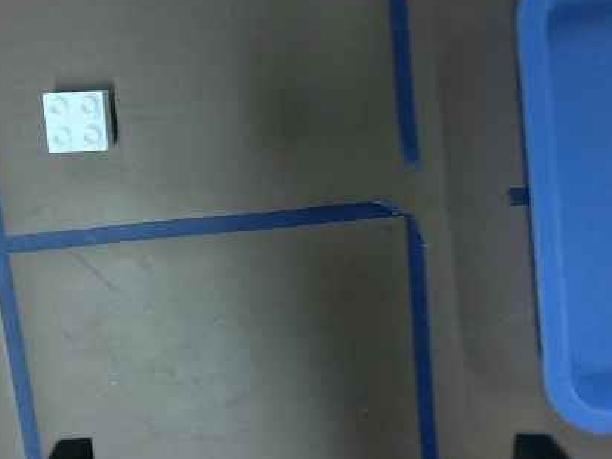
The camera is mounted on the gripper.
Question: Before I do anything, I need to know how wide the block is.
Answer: about 3.5 cm

